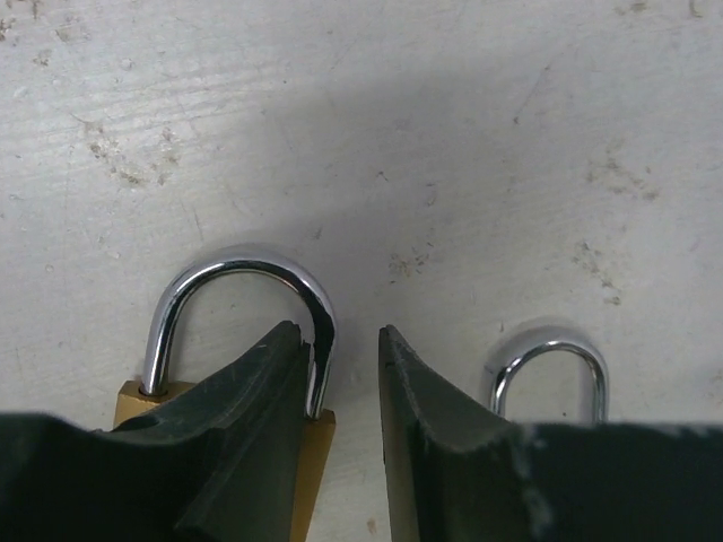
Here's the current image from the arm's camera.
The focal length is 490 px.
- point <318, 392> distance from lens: 16.0 centimetres
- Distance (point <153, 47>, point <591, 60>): 13.0 centimetres
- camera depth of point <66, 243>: 14.1 centimetres
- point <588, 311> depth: 17.5 centimetres
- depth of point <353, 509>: 18.1 centimetres
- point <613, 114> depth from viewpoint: 15.8 centimetres
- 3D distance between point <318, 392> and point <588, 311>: 10.0 centimetres
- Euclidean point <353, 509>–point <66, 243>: 13.4 centimetres
